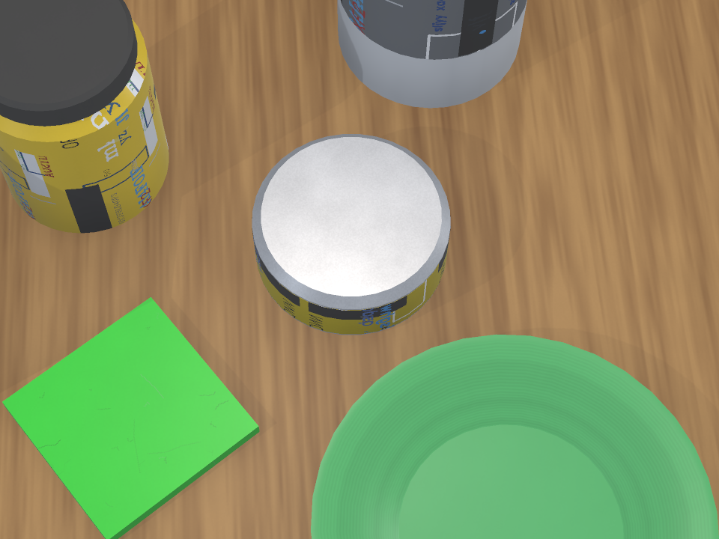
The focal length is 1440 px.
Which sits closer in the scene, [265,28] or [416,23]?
[416,23]

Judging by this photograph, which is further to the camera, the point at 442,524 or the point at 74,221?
the point at 74,221

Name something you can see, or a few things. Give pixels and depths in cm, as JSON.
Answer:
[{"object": "tile", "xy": [130, 419], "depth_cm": 60.0}]

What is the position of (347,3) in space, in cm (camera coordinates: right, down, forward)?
(-0.6, -11.9, 64.3)

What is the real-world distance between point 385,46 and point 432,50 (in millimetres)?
22

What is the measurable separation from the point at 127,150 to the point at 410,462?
0.174 metres

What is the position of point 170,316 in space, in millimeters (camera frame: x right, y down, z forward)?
(-83, 20, 628)

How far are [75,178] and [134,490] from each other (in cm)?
13.1

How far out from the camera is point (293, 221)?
609mm

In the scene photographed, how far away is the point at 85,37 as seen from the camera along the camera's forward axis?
1.859 feet

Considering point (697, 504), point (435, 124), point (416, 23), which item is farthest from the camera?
point (435, 124)

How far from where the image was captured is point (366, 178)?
2.029 ft

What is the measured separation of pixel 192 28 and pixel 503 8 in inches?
6.31

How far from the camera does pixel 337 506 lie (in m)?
0.575

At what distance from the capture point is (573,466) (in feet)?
1.951

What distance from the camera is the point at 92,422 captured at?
1.965 ft

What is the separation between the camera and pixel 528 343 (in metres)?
0.604

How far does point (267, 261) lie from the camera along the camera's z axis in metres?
0.604
